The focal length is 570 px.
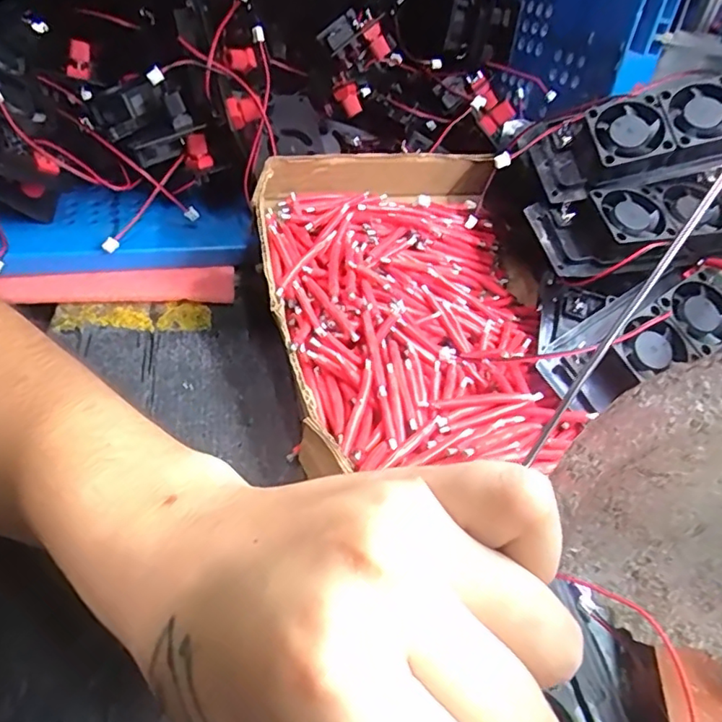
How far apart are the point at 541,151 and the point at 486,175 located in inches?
2.10

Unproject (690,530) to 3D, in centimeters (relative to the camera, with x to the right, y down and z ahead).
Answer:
(11.4, 5.9, 19.6)

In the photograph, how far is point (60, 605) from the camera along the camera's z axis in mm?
222

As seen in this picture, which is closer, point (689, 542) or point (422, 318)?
point (689, 542)

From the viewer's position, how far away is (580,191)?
334 millimetres

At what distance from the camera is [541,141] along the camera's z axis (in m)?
0.350

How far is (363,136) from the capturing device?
0.495 m

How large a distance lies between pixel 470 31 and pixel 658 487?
17.73 inches

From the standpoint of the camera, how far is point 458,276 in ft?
1.217

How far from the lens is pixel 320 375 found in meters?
0.299

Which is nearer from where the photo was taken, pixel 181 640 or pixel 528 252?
pixel 181 640

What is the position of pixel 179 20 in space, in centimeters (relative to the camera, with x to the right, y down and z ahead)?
(-13.0, -24.4, 40.7)

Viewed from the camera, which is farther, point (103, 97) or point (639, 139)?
point (103, 97)

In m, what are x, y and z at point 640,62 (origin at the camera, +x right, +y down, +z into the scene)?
(0.207, -0.221, 0.421)

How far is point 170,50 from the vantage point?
452 mm

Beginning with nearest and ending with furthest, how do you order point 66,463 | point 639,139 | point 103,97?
point 66,463 < point 639,139 < point 103,97

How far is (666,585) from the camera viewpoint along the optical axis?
209 millimetres

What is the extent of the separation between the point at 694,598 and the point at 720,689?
39 mm

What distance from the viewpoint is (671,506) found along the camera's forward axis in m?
0.190

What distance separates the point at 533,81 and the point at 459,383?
33.9cm

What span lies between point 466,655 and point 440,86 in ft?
1.649

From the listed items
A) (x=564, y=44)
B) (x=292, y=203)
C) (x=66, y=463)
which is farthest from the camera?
(x=564, y=44)

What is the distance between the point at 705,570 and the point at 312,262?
24.6 centimetres
